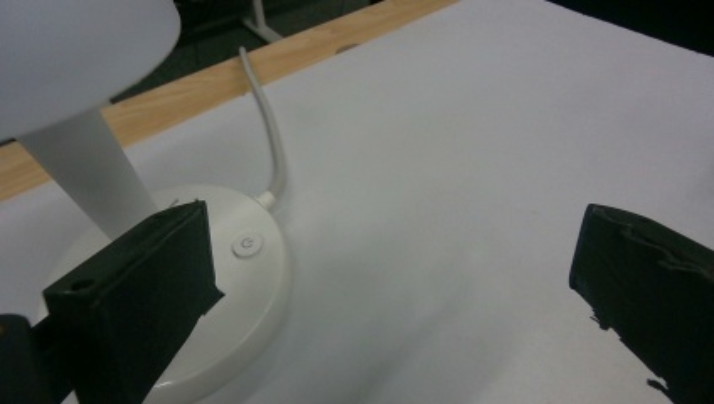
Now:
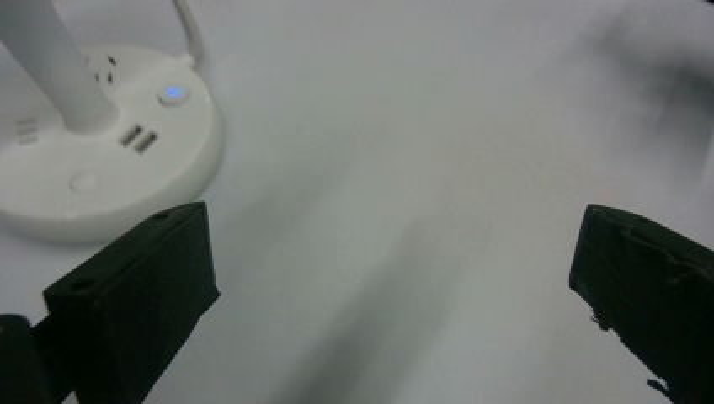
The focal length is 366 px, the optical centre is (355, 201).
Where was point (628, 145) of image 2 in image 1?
out of view
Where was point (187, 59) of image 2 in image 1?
[267, 198]
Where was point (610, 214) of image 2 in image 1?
on the gripper
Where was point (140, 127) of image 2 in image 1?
hidden
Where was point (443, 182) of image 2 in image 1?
[545, 368]
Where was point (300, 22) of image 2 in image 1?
[385, 149]
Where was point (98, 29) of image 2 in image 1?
[196, 155]
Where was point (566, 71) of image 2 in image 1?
[708, 215]
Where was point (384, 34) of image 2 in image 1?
[475, 163]
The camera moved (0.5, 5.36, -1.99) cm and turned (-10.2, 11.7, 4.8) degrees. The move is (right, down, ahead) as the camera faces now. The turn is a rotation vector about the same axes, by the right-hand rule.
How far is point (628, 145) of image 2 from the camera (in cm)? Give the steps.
Match in image 1: out of view, so can't triangulate
Depth by eye ~ 26.6 cm
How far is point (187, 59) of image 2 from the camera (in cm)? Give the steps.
Match in image 1: (267, 198)
Lens distortion: small
Without the rotation = (267, 198) rotated by (10.2, -11.7, -4.8) degrees = (177, 141)
Parallax in y = 141 - 59 = 82 px
Pixels from centre = 141 - 201 = -60 px
Depth = (focal length * move down - pixels from centre * move ahead) / parallax = (366 * 5.36 - (-60) * (-1.99)) / 82 = (1961.76 - 119.4) / 82 = 1842.36 / 82 = 22.5 cm
